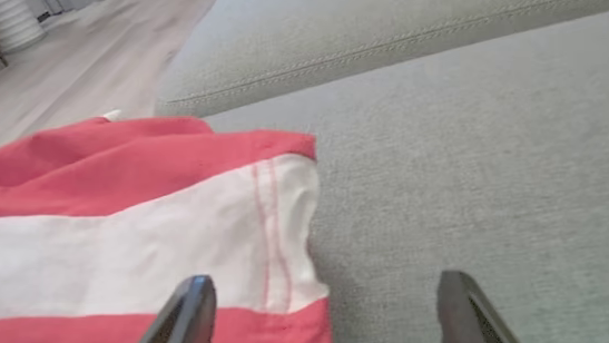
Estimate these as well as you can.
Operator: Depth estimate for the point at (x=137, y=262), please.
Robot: 15.2 centimetres
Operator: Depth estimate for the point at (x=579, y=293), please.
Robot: 15.1 centimetres
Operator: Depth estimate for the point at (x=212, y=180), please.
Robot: 16.0 centimetres
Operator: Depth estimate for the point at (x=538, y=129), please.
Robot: 22.8 centimetres
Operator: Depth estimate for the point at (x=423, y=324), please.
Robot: 15.8 centimetres
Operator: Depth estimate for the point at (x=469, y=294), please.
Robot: 9.3 centimetres
